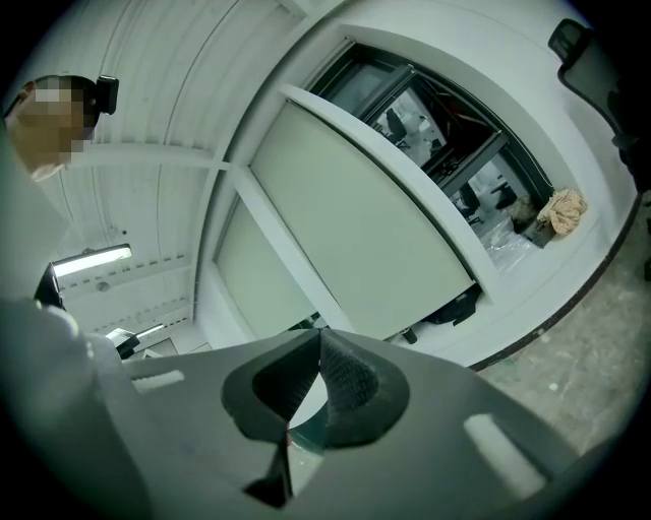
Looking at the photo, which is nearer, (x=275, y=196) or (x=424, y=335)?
(x=424, y=335)

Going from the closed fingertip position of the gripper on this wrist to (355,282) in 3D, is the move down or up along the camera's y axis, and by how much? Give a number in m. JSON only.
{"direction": "down", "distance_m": 0.110}

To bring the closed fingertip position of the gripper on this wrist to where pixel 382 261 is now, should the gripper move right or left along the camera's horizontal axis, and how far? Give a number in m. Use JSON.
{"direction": "right", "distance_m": 0.323}

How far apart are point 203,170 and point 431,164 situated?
7.384 ft

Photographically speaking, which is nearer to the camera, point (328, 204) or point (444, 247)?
point (444, 247)

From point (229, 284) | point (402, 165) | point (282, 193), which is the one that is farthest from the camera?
point (229, 284)

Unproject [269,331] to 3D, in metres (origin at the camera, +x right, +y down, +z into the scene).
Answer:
(-0.691, 0.921, 1.692)

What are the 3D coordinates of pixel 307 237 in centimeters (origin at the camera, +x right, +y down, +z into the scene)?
(-12.5, -13.3, 105.2)

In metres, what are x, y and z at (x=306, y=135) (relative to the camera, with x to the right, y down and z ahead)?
(-0.136, -0.863, 0.921)

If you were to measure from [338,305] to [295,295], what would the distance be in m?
0.496

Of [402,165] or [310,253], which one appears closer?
[402,165]

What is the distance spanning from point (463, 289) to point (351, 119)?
106.4 centimetres

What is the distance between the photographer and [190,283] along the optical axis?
2363 millimetres

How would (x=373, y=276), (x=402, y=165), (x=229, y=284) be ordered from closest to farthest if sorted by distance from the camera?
(x=402, y=165) → (x=373, y=276) → (x=229, y=284)

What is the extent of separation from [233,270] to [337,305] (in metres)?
1.556

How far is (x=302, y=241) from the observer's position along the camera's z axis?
1.077 m

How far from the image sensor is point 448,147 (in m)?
1.024

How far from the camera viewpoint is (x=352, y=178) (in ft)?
2.707

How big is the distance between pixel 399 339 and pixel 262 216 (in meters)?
1.344

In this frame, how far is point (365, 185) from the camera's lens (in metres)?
0.797

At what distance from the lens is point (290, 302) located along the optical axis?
1.377 metres

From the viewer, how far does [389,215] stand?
76.3 cm

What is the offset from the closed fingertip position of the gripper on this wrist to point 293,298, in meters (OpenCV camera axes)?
(-0.286, 0.328, 1.238)

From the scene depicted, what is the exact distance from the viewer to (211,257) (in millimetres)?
2029

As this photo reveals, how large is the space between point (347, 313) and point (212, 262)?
2263mm

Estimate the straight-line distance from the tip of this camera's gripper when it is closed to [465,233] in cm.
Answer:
75.1

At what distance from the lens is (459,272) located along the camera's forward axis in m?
0.625
